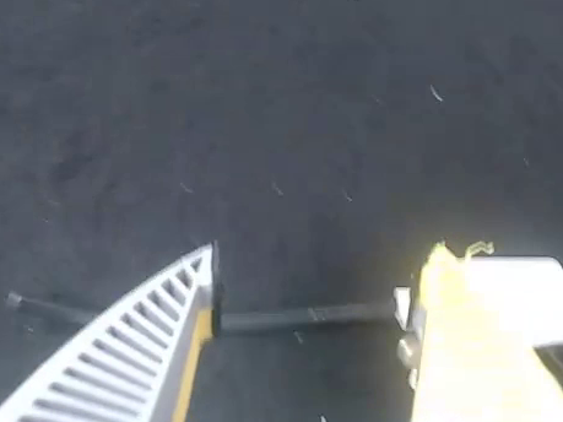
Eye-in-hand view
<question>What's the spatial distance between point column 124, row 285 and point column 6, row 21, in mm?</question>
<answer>about 145 mm</answer>
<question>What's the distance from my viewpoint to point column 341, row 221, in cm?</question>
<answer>about 22.8 cm</answer>
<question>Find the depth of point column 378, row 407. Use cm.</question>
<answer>about 19.8 cm</answer>
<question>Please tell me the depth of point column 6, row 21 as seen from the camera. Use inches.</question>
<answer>about 10.2 in</answer>
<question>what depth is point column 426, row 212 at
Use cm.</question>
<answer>about 23.2 cm</answer>
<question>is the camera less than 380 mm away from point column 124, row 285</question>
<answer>yes</answer>
